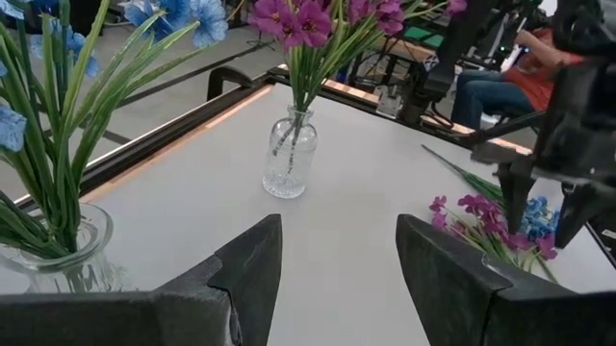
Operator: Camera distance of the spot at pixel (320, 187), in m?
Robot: Estimated at 0.495 metres.
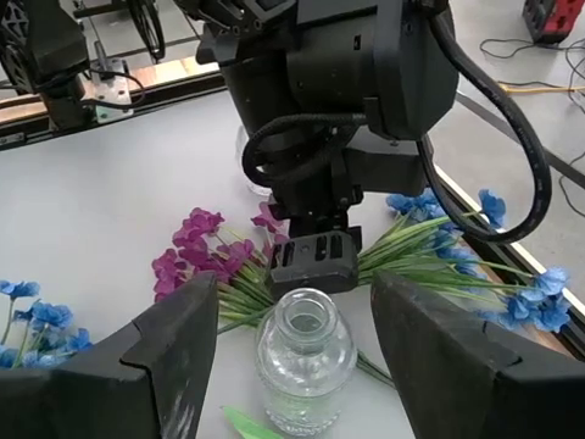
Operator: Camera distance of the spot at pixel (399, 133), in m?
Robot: Estimated at 0.199 metres.
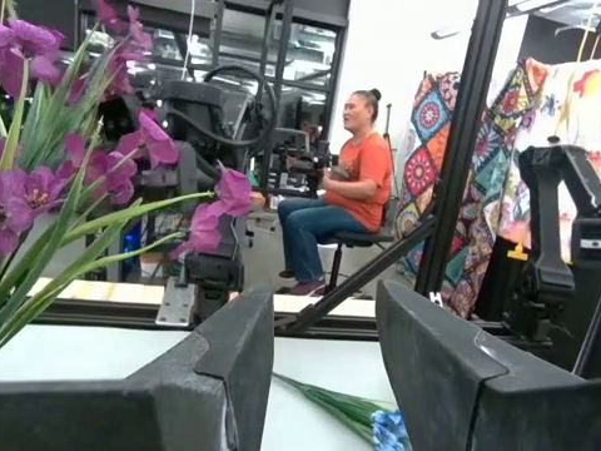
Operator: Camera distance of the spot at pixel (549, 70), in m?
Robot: Estimated at 2.477 metres.
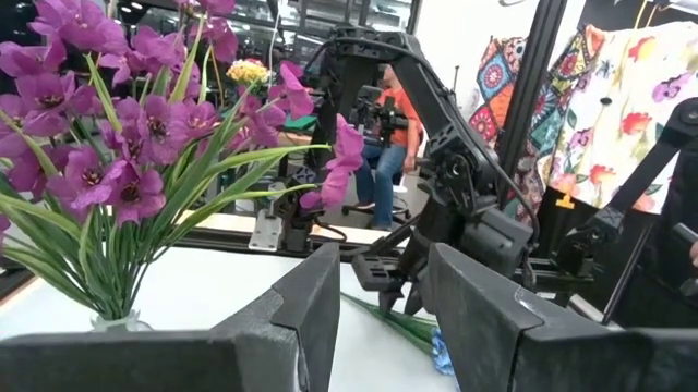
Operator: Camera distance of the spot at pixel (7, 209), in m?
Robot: Estimated at 0.163 metres.
